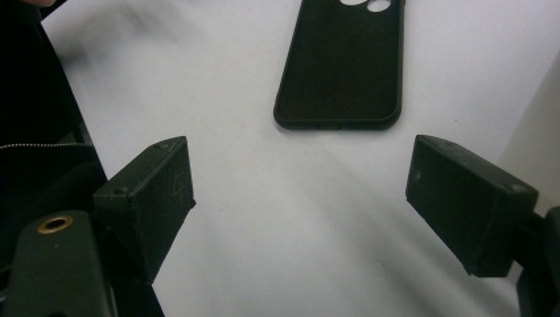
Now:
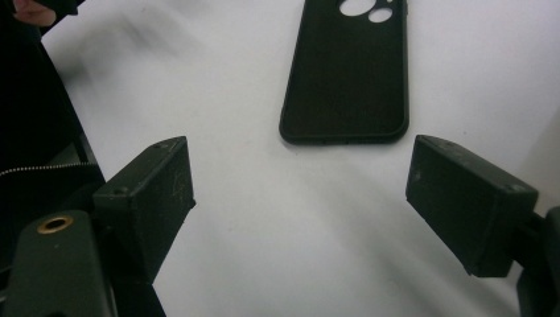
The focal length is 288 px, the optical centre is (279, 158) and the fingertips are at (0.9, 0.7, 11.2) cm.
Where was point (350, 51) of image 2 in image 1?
[348, 39]
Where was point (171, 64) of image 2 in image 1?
[170, 49]
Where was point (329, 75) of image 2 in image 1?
[325, 62]
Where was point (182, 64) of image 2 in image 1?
[181, 49]
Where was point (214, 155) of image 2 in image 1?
[209, 138]
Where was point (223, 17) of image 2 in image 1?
[224, 4]
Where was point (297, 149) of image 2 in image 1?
[291, 134]
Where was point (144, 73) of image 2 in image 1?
[143, 57]
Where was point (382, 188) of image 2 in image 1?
[374, 173]
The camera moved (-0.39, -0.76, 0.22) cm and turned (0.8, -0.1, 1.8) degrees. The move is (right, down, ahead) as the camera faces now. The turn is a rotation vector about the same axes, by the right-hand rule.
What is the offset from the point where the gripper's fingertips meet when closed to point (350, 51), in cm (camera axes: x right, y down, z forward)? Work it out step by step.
Same point in image 1: (348, 39)
Lens distortion: small
Corrected for the turn = (348, 39) rotated by (-0.8, 0.1, -1.8) degrees = (344, 42)
Shift in y = 42 - 51 = -9 px, too small to triangulate
Depth by eye ~ 20.5 cm
Right of the camera = (x - centre x) * depth / focal length = (350 - 279) * 20.5 / 288 = 5.1 cm
Down from the camera = (y - centre y) * depth / focal length = (51 - 158) * 20.5 / 288 = -7.6 cm
Offset = (right, down, depth) - fingertips = (5.1, -7.6, 20.5) - (0.9, 0.7, 11.2) = (4.2, -8.3, 9.3) cm
Between the fingers? no
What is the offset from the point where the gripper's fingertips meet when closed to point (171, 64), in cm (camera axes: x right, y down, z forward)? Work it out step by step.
Same point in image 1: (170, 49)
Lens distortion: small
Corrected for the turn = (170, 49) rotated by (-0.8, 0.1, -1.8) degrees = (168, 57)
Shift in y = 57 - 64 = -7 px, too small to triangulate
Depth by eye ~ 28.5 cm
Right of the camera = (x - centre x) * depth / focal length = (171 - 279) * 28.5 / 288 = -10.7 cm
Down from the camera = (y - centre y) * depth / focal length = (64 - 158) * 28.5 / 288 = -9.3 cm
Offset = (right, down, depth) - fingertips = (-10.7, -9.3, 28.5) - (0.9, 0.7, 11.2) = (-11.6, -10.0, 17.3) cm
Between the fingers? no
